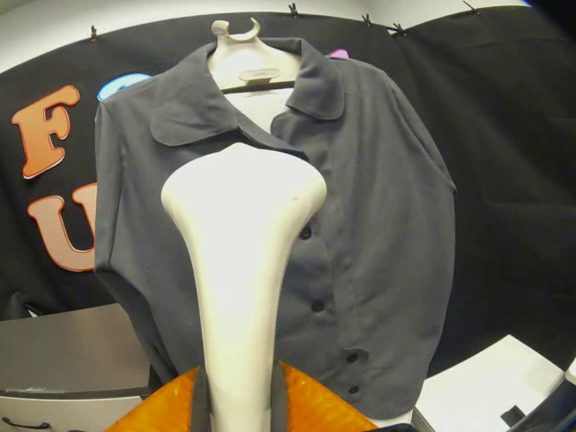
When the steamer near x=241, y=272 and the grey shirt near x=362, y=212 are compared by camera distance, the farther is the grey shirt.
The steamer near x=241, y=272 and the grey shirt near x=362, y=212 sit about 0.250 metres from each other.
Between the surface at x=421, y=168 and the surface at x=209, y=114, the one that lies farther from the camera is the surface at x=421, y=168.
